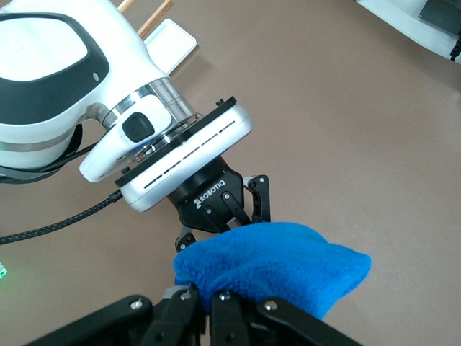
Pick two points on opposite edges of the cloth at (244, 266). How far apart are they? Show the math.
Real span ≈ 9.9 cm
Edges: (173, 261), (366, 275)
Span in pixels = √((366 − 173)² + (275 − 261)²) = 194 px
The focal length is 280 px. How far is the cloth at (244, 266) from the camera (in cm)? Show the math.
Depth = focal length × real span ÷ span in pixels = 280 × 9.9 ÷ 194 = 14.3 cm
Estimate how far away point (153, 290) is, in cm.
52.4
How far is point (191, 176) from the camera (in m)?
0.248
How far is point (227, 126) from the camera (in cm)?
23.7
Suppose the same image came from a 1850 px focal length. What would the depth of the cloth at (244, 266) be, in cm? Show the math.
Depth = focal length × real span ÷ span in pixels = 1850 × 9.9 ÷ 194 = 94.4 cm
